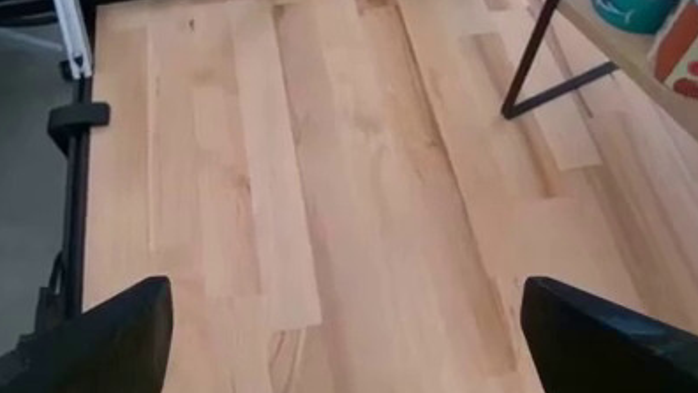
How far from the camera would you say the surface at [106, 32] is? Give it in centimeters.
61.0 centimeters
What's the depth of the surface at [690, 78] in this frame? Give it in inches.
14.9 inches
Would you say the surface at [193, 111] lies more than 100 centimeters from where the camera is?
nope
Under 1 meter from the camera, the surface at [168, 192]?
yep
